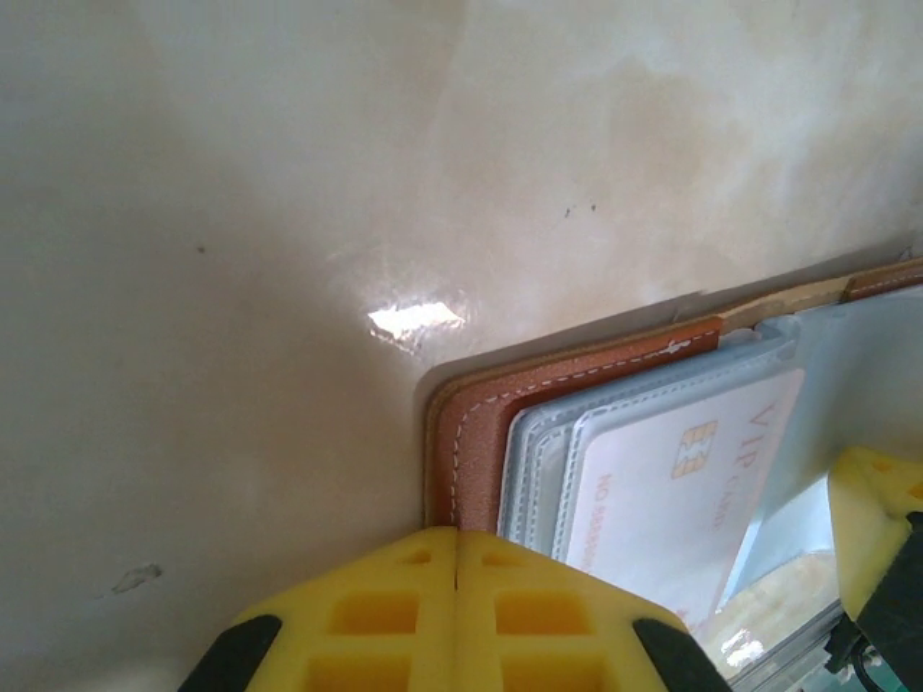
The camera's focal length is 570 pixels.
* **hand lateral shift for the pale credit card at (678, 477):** Right 0.041 meters
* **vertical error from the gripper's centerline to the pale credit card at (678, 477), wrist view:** Up 0.005 meters
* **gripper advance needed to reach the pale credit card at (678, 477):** 0.015 meters
